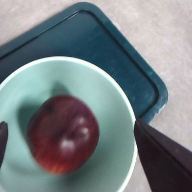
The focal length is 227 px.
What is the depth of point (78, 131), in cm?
17.7
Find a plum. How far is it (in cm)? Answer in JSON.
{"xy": [62, 134], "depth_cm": 17.4}
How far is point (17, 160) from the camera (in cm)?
20.7
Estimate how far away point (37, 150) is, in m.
0.182
